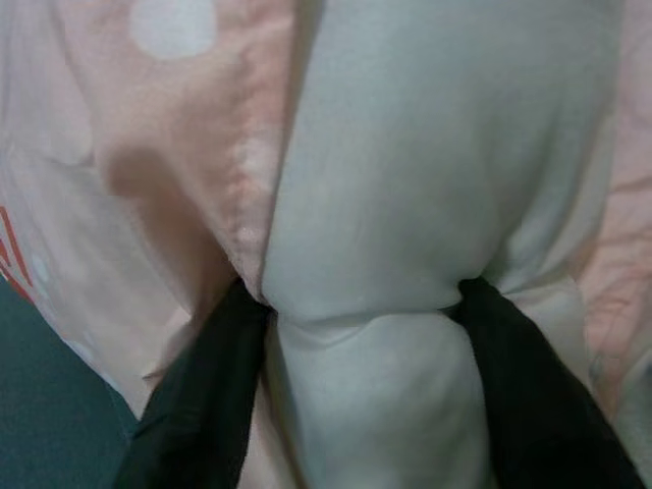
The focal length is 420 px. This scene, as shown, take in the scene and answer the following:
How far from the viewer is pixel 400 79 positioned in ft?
0.20

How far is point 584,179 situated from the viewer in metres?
0.09

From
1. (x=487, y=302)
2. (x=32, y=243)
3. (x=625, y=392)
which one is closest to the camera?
(x=487, y=302)

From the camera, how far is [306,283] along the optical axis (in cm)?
7.0

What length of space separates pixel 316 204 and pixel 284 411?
0.05m

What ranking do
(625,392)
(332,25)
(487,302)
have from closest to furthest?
1. (332,25)
2. (487,302)
3. (625,392)

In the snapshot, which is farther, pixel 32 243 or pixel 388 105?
pixel 32 243

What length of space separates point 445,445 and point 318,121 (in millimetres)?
59

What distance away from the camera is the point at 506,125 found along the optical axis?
0.221ft

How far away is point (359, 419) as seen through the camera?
0.236ft

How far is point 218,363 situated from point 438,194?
0.05 metres

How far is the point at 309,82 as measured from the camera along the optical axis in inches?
2.42

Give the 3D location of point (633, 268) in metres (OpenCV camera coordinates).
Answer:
(0.076, 0.006, 0.102)

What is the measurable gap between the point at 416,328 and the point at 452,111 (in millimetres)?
37

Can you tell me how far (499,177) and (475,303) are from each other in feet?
0.09

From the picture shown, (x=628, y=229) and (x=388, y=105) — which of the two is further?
(x=628, y=229)

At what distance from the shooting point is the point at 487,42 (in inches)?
2.44

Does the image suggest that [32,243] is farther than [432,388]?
Yes

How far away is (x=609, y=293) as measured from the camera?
0.343 feet

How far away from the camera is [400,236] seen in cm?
6.7

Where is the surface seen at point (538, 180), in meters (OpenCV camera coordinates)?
(0.040, -0.012, 0.078)

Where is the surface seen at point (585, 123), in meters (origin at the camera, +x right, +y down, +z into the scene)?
(0.048, -0.022, 0.076)
